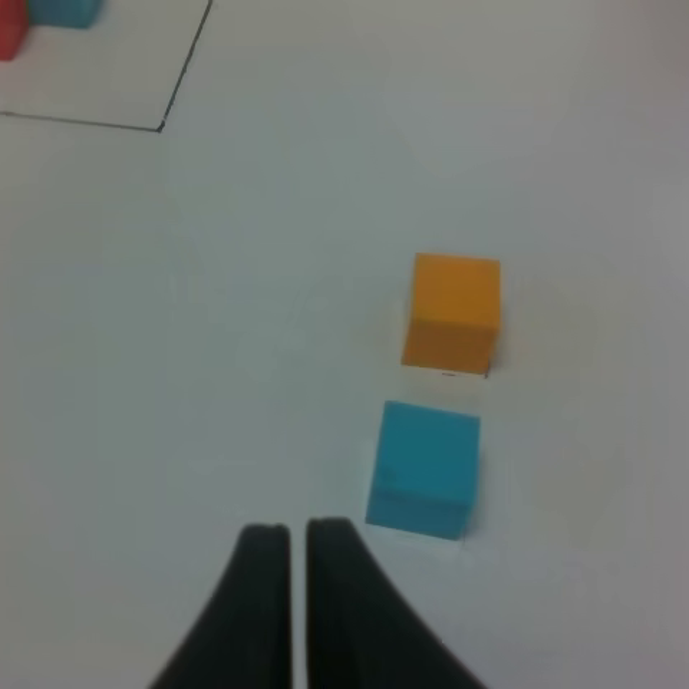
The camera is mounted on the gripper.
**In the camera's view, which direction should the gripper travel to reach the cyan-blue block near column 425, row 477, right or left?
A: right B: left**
A

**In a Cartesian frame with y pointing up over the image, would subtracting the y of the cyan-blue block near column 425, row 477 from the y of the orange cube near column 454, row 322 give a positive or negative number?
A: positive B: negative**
A

